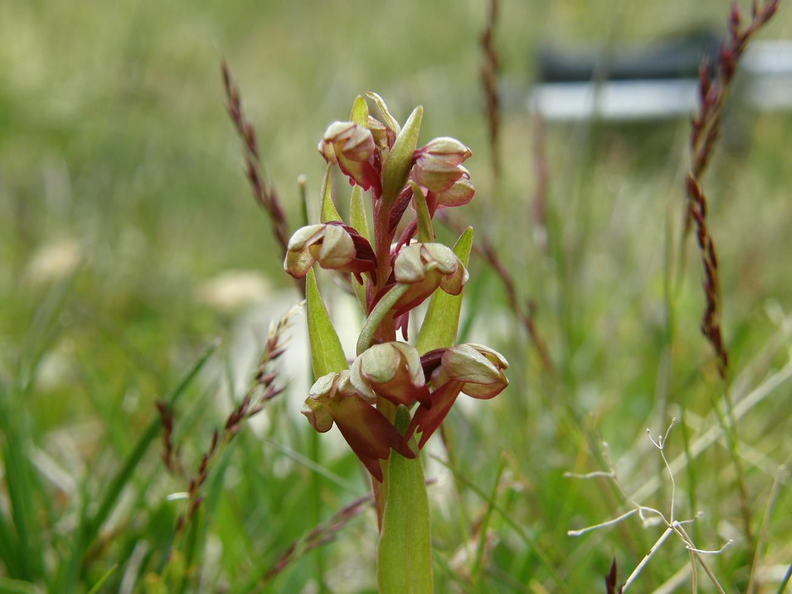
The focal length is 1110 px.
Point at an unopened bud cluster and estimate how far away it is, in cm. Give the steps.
Pixel: (391, 283)
Edge pixels: (378, 97), (382, 477)
Size in pixels = sqrt((382 - 378)**2 + (477 - 97)**2) = 380 px
Real size ~ 3.7 cm
Distance = focal length * real size / size in pixels = 1110 * 3.7 / 380 = 10.8 cm
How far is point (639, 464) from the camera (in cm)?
18.6
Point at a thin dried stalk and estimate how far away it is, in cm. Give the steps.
Pixel: (255, 167)
Edge pixels: (222, 62), (302, 294)
Size in pixels = sqrt((302 - 222)**2 + (294 - 62)**2) = 245 px
Real size ~ 3.2 cm
Distance = focal length * real size / size in pixels = 1110 * 3.2 / 245 = 14.5 cm
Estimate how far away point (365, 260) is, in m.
0.11
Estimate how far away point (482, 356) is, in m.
0.11
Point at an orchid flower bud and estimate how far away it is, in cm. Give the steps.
Pixel: (353, 420)
Edge pixels: (313, 384), (414, 457)
Size in pixels = sqrt((414 - 313)**2 + (457 - 384)**2) = 125 px
Real size ~ 1.2 cm
Distance = focal length * real size / size in pixels = 1110 * 1.2 / 125 = 10.7 cm
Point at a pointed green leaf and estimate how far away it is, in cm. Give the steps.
Pixel: (142, 449)
Edge pixels: (85, 541), (216, 340)
Size in pixels = sqrt((216 - 85)**2 + (541 - 340)**2) = 240 px
Real size ~ 3.1 cm
Distance = focal length * real size / size in pixels = 1110 * 3.1 / 240 = 14.3 cm
